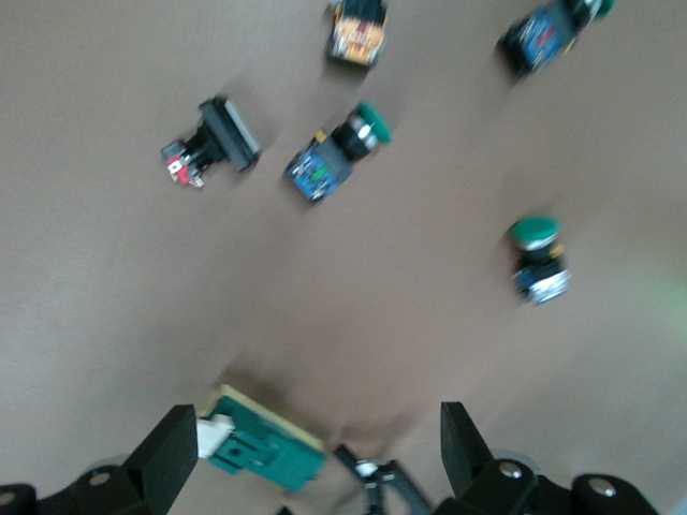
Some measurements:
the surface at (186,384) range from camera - 0.362 m
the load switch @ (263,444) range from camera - 0.346 m
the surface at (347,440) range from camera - 0.423 m
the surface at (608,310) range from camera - 0.449 m
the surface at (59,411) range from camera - 0.343 m
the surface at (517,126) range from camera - 0.356 m
